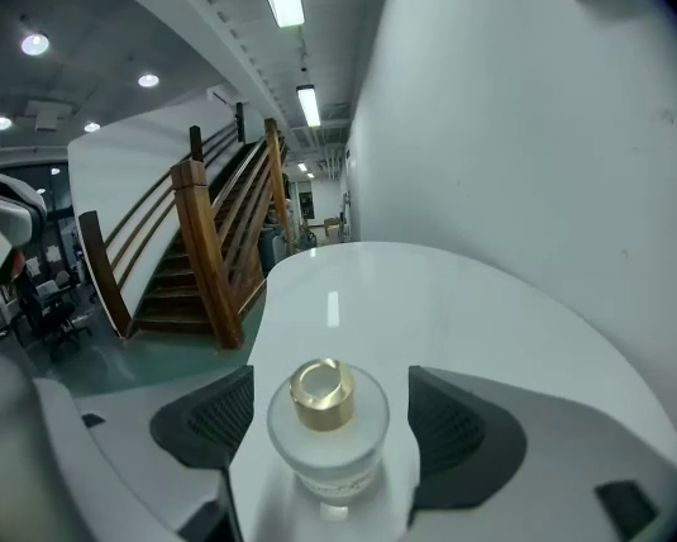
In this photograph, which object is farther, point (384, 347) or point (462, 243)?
point (462, 243)

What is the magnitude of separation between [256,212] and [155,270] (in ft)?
5.029

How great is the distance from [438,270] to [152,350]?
90.21 inches

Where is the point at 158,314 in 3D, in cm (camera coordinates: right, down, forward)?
(-191.6, 46.1, 152.4)

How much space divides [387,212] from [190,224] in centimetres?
138.5

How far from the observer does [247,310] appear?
6.511 ft

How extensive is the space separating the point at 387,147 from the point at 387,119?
19.5 cm

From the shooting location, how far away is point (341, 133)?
3580 mm

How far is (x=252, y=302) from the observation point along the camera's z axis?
212.2 centimetres

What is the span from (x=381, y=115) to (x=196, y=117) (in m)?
3.728

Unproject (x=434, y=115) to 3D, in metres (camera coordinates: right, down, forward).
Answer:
(0.379, -0.595, 0.588)

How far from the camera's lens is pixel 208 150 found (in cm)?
288.8

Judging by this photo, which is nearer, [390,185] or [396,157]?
[396,157]

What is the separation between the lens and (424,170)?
0.773m

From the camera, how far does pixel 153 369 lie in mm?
1084

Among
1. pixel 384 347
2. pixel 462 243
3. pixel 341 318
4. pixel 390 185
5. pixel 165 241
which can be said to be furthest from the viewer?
pixel 165 241

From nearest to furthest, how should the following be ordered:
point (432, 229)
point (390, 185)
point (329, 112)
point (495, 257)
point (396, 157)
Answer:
point (495, 257) → point (432, 229) → point (396, 157) → point (390, 185) → point (329, 112)

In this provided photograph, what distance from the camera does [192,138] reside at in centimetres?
244.7

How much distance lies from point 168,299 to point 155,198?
1.473 meters

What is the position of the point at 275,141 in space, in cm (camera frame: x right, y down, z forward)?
(-97.1, -208.2, 262.5)

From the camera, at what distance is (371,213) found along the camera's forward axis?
208.2cm

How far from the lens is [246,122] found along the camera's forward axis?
4091 mm

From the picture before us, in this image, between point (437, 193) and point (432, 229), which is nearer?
point (437, 193)
